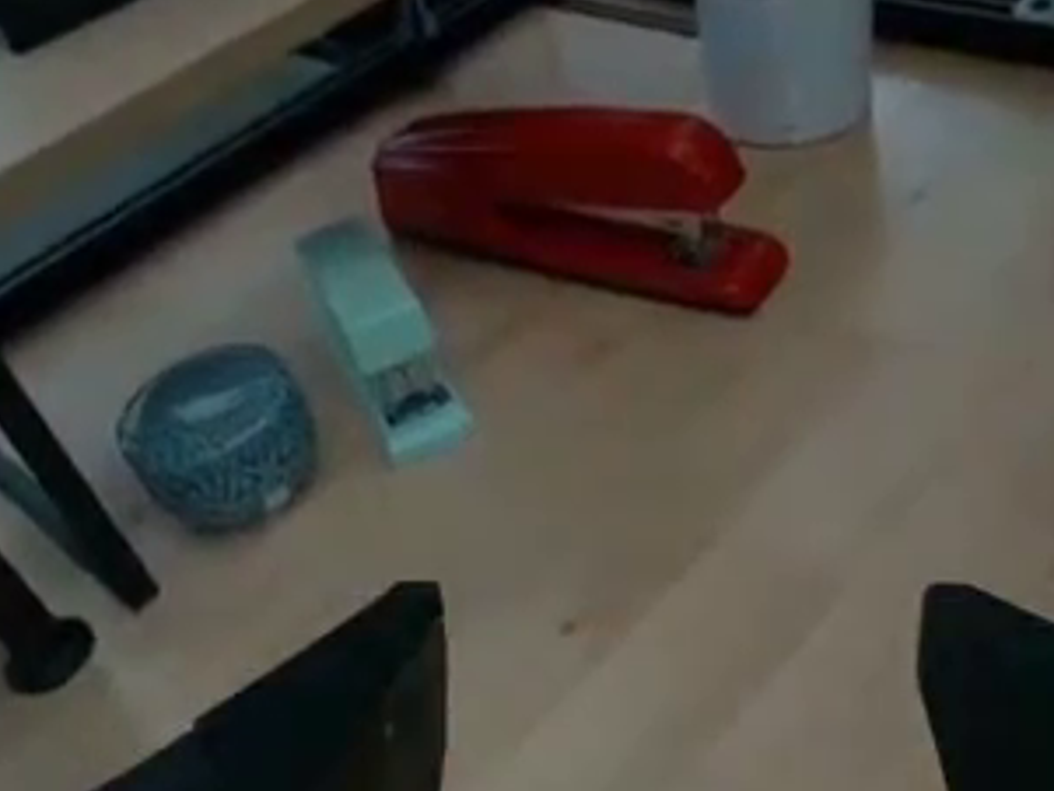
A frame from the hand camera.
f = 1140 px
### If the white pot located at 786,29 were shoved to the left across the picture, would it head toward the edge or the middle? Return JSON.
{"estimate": "the middle"}

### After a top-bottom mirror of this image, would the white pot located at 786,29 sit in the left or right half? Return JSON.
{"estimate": "right"}

